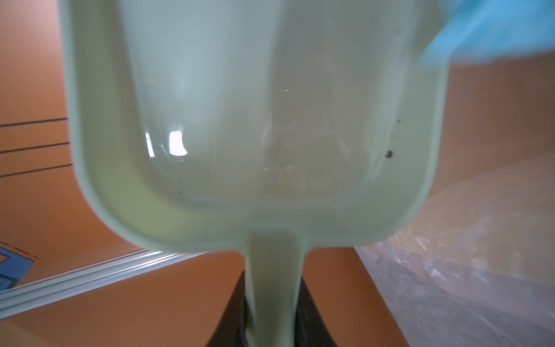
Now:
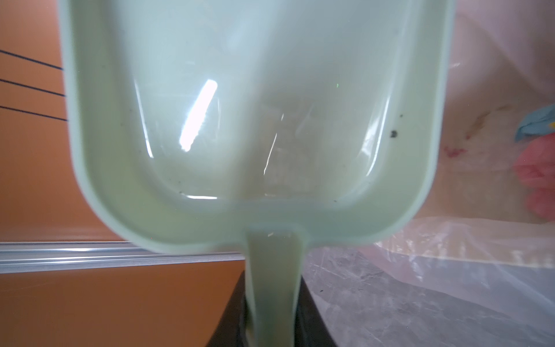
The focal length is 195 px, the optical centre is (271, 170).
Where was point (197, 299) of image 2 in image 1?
hidden
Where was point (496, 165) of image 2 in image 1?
out of view
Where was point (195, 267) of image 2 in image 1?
hidden
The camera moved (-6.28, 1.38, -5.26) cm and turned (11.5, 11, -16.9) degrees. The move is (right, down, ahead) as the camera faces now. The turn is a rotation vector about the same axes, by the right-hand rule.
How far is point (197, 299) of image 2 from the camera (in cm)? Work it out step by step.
Same point in image 1: hidden, so can't triangulate
Estimated depth ≈ 52.2 cm
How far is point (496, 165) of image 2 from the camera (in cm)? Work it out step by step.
Same point in image 1: out of view, so can't triangulate
Estimated depth ≈ 28.6 cm
